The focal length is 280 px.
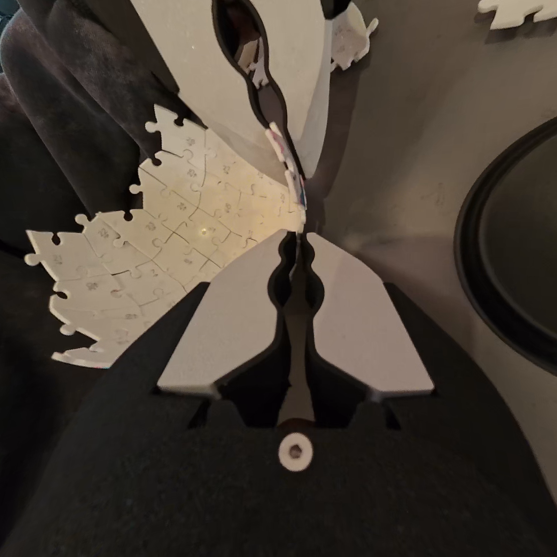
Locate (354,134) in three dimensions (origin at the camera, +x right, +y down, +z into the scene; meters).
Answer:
(0.042, -0.079, 0.143)

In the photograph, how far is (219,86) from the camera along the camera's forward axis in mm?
101

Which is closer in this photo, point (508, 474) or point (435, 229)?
point (508, 474)

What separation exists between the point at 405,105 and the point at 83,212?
373 millimetres

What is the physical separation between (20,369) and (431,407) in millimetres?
401

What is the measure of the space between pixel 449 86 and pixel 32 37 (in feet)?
1.021

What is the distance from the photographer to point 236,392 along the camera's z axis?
68 millimetres

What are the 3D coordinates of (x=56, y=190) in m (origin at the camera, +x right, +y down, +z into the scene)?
(-0.248, -0.103, 0.331)

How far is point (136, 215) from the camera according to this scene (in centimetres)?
17.8

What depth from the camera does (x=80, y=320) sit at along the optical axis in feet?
0.475

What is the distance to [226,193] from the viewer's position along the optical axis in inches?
6.54

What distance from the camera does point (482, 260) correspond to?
89 millimetres

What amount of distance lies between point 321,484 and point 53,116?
34.6 centimetres

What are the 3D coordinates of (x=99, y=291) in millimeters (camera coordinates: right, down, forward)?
(-94, 5, 159)

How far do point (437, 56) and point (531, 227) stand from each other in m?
0.093

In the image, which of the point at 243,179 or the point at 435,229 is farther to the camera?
the point at 243,179

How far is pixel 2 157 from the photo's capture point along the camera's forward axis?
0.985ft

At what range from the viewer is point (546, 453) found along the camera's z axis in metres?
0.084

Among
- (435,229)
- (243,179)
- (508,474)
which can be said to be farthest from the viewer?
(243,179)

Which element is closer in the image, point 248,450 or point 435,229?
point 248,450

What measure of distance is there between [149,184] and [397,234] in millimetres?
146

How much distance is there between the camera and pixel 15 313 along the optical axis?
0.329 metres

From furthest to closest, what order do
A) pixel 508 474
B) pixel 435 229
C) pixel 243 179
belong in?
1. pixel 243 179
2. pixel 435 229
3. pixel 508 474
